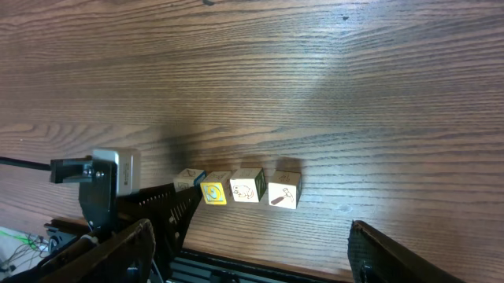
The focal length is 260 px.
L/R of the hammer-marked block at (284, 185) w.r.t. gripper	right
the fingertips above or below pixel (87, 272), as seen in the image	above
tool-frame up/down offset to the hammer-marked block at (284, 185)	8.2 cm down
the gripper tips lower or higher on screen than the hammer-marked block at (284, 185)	lower
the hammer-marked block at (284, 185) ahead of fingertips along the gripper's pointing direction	15.2 cm
